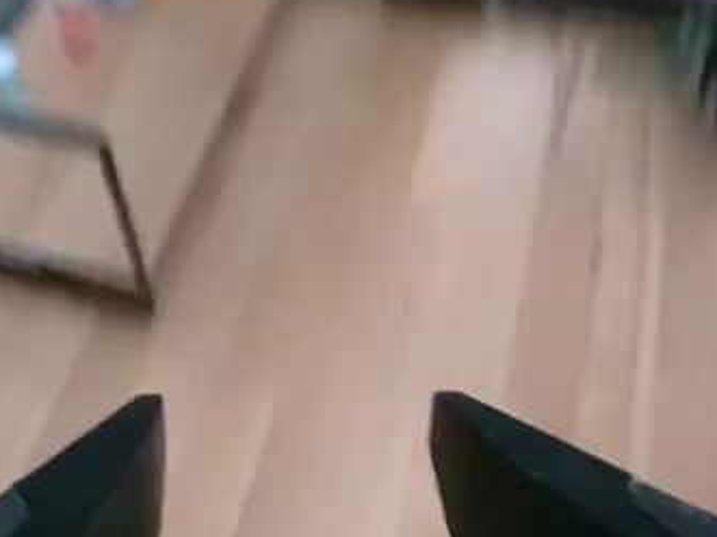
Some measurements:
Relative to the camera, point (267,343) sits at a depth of 47.9 centimeters.
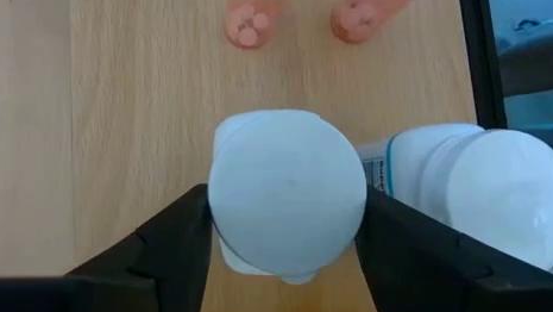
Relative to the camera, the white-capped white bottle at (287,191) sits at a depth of 9.0 centimeters.
